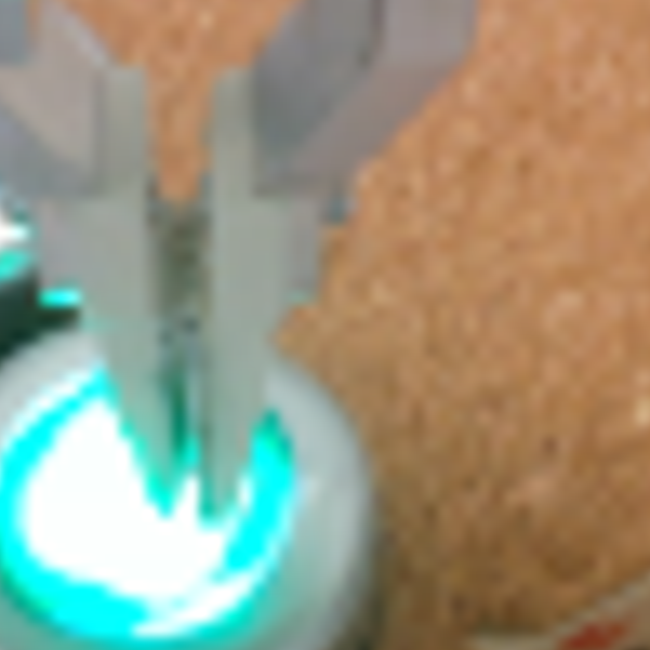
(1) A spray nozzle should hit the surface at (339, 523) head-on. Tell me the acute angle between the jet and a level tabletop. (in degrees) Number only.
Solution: 67
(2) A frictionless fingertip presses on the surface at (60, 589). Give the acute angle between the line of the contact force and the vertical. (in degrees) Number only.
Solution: 13
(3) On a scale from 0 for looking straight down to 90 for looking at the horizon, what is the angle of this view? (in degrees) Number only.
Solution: 34
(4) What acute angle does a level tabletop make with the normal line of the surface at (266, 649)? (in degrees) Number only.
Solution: 53
